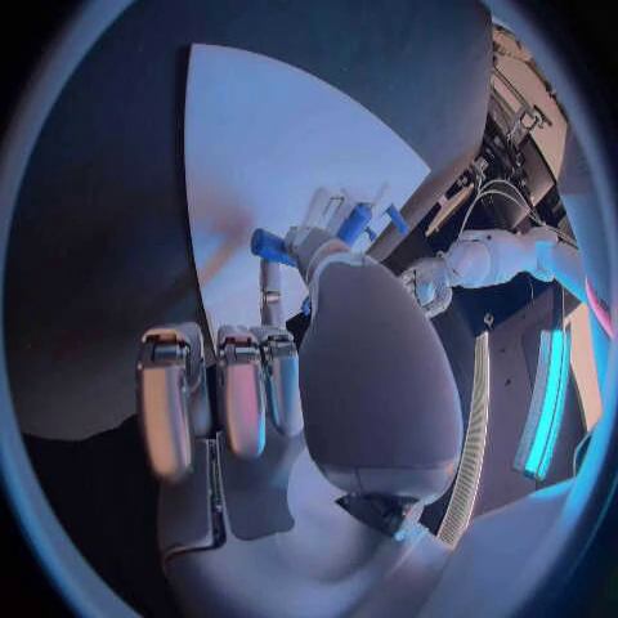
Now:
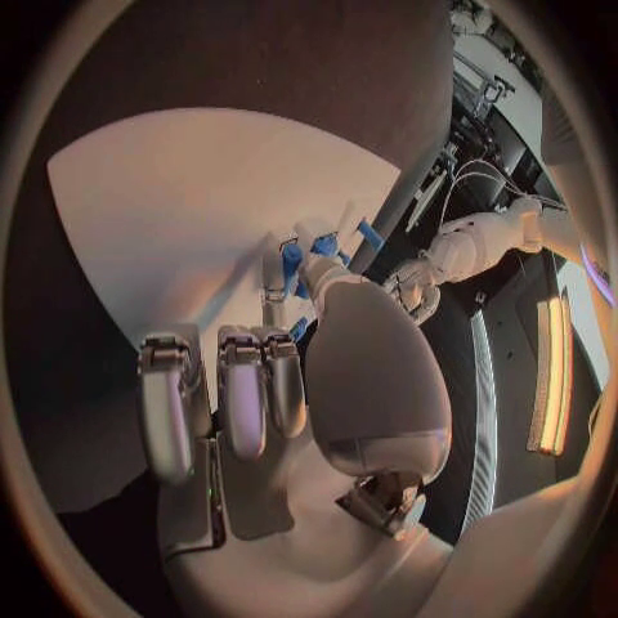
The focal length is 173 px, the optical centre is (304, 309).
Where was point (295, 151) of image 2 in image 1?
[356, 127]
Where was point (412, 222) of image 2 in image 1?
[433, 227]
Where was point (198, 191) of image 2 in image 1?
[286, 132]
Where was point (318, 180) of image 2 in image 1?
[366, 157]
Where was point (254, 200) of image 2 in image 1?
[319, 155]
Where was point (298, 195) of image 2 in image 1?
[349, 163]
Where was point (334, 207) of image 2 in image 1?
[372, 184]
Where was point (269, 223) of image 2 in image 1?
[325, 179]
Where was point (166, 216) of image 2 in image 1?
[259, 141]
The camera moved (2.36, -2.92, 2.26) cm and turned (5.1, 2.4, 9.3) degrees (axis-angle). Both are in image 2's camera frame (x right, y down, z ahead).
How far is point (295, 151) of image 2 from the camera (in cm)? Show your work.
Match in image 1: (356, 127)
Lens distortion: too large to triangulate
Estimated depth ≈ 9.3 cm
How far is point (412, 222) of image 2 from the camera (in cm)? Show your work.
Match in image 1: (433, 227)
Lens distortion: too large to triangulate
Estimated depth ≈ 130.1 cm
